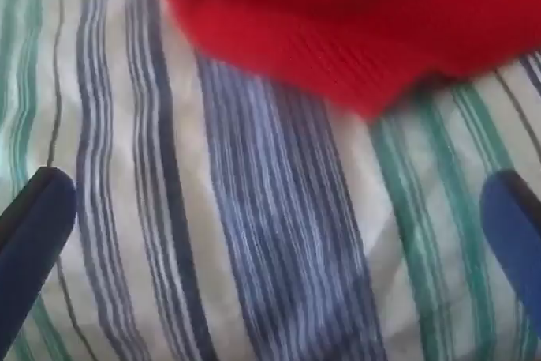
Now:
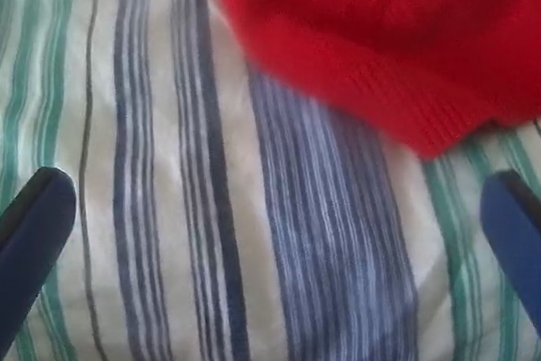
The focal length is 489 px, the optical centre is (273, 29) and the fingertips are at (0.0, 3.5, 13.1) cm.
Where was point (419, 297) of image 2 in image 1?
[370, 263]
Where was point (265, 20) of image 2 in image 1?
[200, 5]
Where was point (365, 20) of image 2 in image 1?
out of view
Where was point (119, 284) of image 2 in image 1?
[85, 268]
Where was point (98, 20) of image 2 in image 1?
[63, 29]
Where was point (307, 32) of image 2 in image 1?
[241, 11]
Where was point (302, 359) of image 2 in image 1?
[261, 332]
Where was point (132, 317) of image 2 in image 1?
[99, 298]
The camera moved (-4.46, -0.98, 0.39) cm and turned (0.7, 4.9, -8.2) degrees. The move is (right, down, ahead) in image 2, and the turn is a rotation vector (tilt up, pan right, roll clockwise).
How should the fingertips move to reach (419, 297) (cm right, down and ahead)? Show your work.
In image 1: (370, 263)
Lens distortion: too large to triangulate
Depth ≈ 15.5 cm
Right of the camera ≈ 5.4 cm
Down from the camera ≈ 9.9 cm
Offset = (right, down, depth) - fingertips = (5.4, 9.9, 15.5) - (0.0, 3.5, 13.1) = (5.4, 6.4, 2.4) cm
Between the fingers? no
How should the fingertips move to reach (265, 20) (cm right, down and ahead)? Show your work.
In image 1: (200, 5)
Lens distortion: small
Without the rotation = (200, 5) rotated by (-0.7, -4.9, 8.2) degrees = (161, -3)
Shift in x = 161 - 265 = -104 px
Pixels from centre = 161 - 273 = -112 px
Depth = (focal length × move right - pixels from centre × move ahead) / shift = (489 × (-4.46) - (-112) × 0.39) / (-104) = (-2180.94 - (-43.68)) / (-104) = -2137.26 / (-104) = 20.6 cm
Right of the camera = (x - centre x) × depth / focal length = (265 - 273) × 20.6 / 489 = -0.3 cm
Down from the camera = (y - centre y) × depth / focal length = (20 - 29) × 20.6 / 489 = -0.4 cm
Offset = (right, down, depth) - fingertips = (-0.3, -0.4, 20.6) - (0.0, 3.5, 13.1) = (-0.3, -3.9, 7.5) cm
Between the fingers? no
